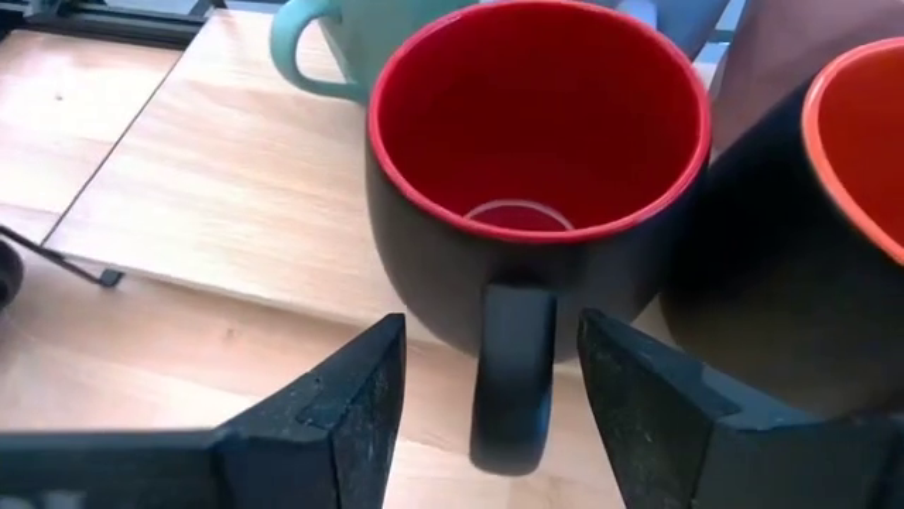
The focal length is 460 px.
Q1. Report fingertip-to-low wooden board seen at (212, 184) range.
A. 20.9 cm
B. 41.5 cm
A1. A. 20.9 cm

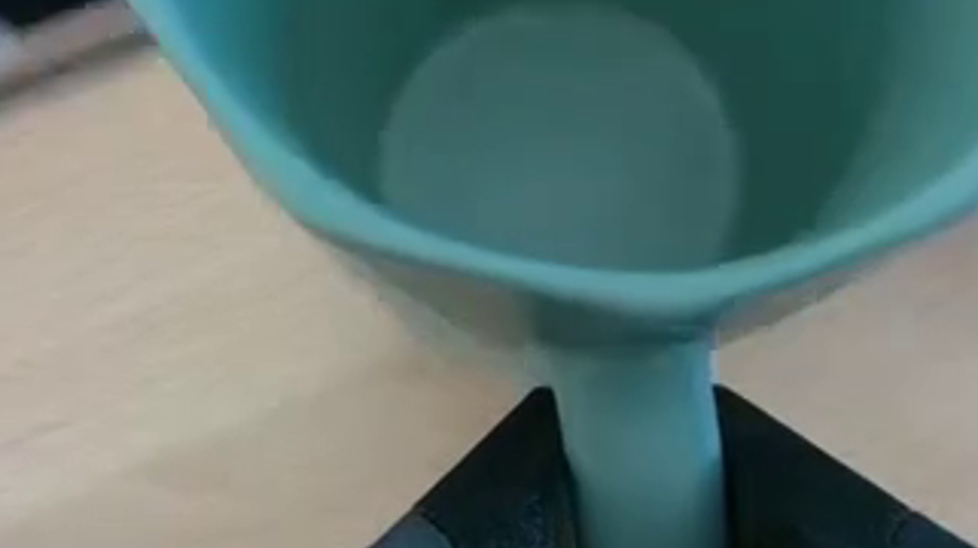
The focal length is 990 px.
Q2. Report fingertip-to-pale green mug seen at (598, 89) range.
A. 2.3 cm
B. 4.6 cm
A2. B. 4.6 cm

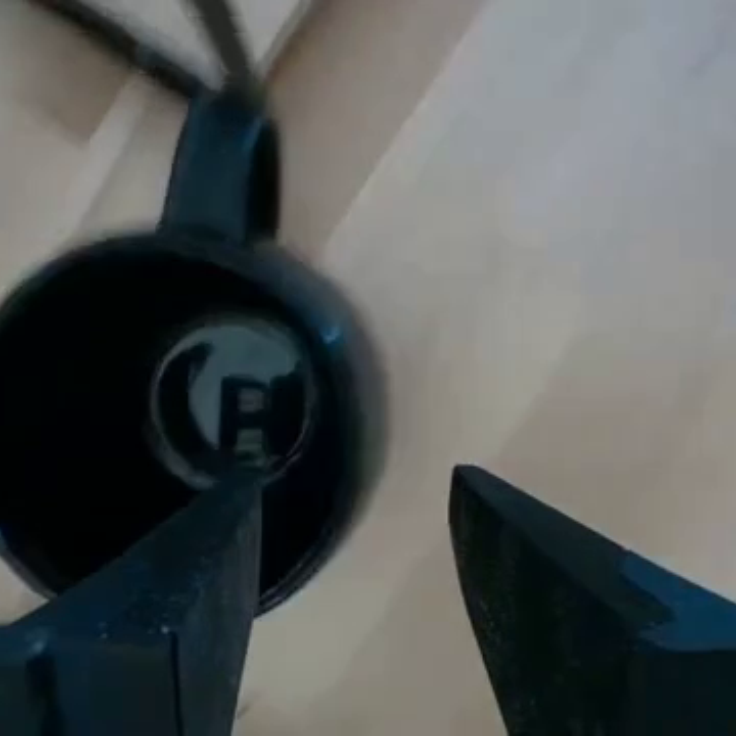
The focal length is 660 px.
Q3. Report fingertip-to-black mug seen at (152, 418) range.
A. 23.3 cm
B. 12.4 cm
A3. B. 12.4 cm

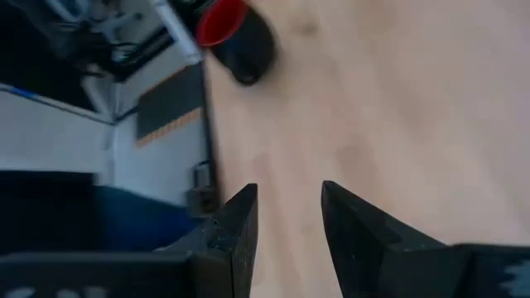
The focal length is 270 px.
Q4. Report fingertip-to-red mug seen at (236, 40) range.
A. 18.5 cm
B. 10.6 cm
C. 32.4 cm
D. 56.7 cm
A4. C. 32.4 cm

